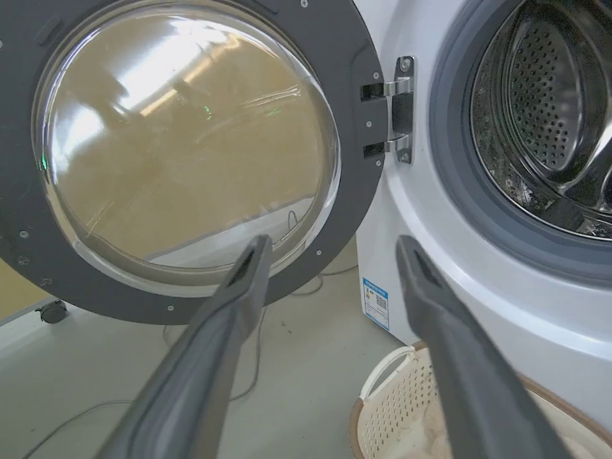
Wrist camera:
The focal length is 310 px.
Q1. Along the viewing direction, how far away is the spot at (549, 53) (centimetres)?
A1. 53.9 cm

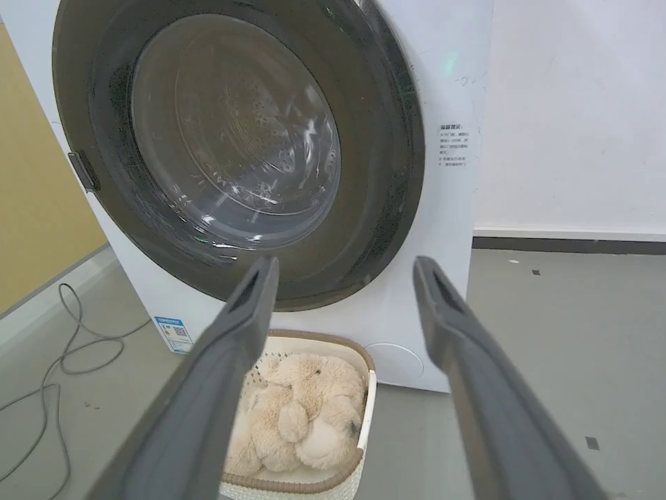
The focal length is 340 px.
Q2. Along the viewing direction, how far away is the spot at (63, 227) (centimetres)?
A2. 105.4 cm

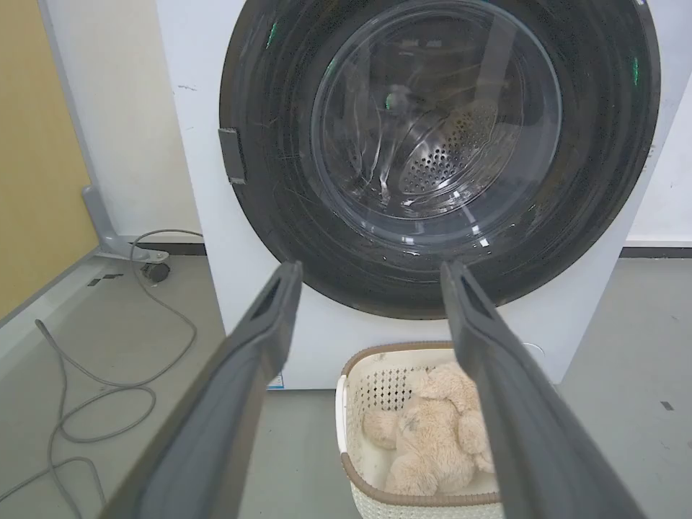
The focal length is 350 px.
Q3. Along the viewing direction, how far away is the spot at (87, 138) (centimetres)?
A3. 99.7 cm

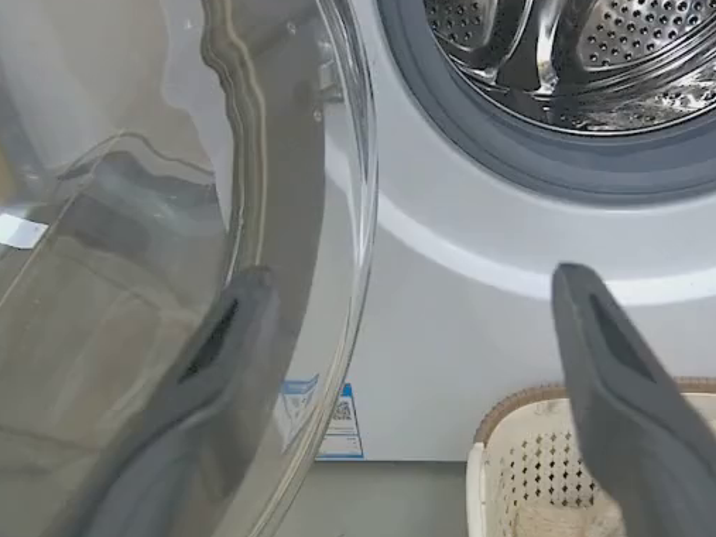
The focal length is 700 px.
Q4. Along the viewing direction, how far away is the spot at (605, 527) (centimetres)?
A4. 52.6 cm

